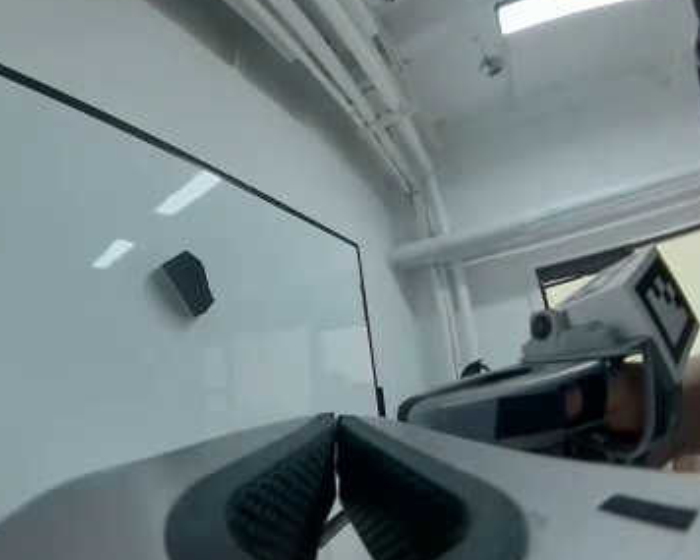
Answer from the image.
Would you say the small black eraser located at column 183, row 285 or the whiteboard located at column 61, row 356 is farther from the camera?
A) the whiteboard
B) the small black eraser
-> B
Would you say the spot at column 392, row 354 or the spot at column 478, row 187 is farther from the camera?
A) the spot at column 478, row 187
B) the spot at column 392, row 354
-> A
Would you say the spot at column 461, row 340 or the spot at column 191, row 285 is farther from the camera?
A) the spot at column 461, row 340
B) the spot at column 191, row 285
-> A
